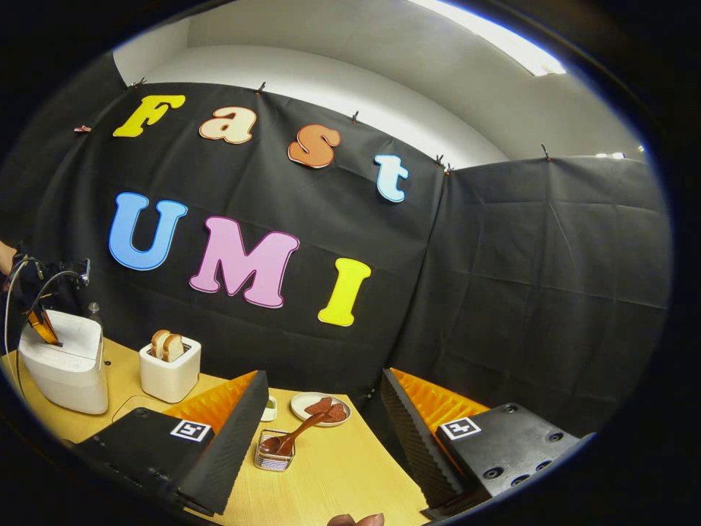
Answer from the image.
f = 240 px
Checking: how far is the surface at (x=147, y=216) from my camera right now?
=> That's 633 millimetres.
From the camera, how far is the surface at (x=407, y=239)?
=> It's roughly 1111 millimetres from the lens.
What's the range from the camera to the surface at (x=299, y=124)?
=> About 918 millimetres.
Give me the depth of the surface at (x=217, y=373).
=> Roughly 719 millimetres.
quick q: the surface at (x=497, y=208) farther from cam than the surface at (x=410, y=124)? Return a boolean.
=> false
